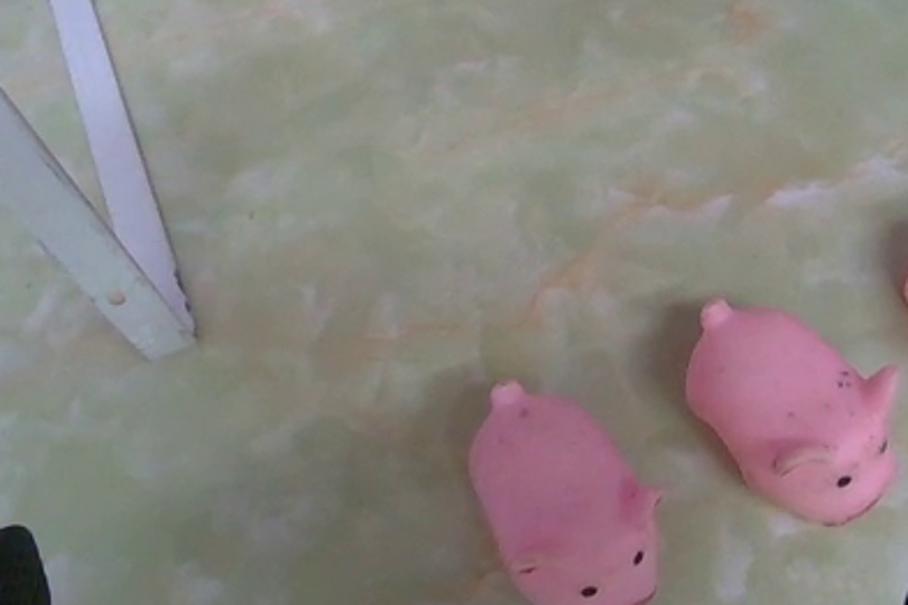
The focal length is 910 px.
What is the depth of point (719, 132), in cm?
23.8
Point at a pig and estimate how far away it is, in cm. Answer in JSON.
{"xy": [569, 513], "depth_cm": 17.0}
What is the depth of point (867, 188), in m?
0.228
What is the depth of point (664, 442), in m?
0.200
